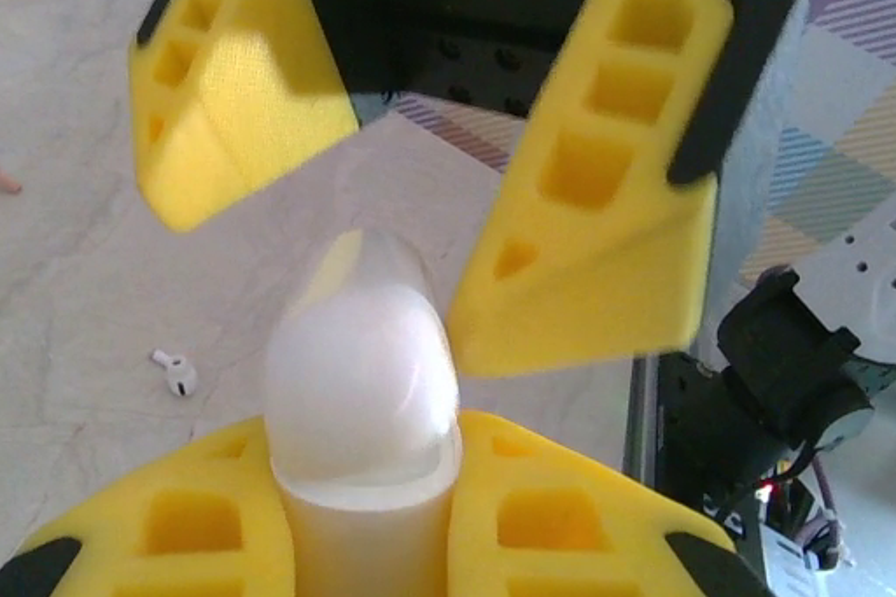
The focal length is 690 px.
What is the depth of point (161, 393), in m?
0.362
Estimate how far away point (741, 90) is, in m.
0.081
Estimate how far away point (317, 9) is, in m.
0.150
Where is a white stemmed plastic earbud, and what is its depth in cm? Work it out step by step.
Pixel: (182, 377)
Opposite edges: (166, 352), (191, 394)
Size in the image = sqrt((191 - 166)^2 + (394 - 352)^2) = 49 px
True size: about 2.8 cm
Distance from the camera = focal length * true size / size in the image = 690 * 2.8 / 49 = 39.4 cm
